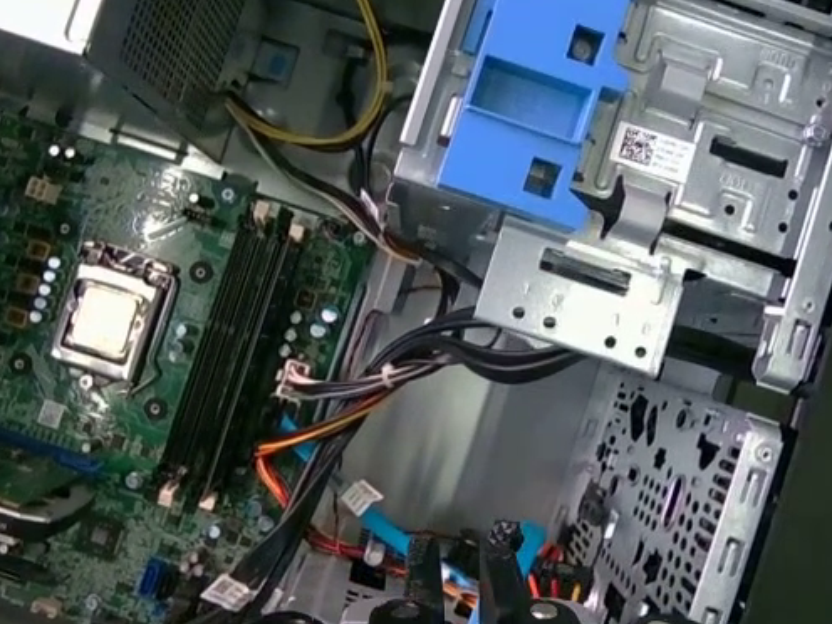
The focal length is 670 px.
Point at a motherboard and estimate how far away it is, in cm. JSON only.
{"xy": [99, 306], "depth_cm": 34.1}
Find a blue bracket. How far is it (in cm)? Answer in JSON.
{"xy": [547, 67], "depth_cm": 19.8}
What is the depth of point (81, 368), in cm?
34.1
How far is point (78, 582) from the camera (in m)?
0.341
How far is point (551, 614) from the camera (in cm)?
11.1
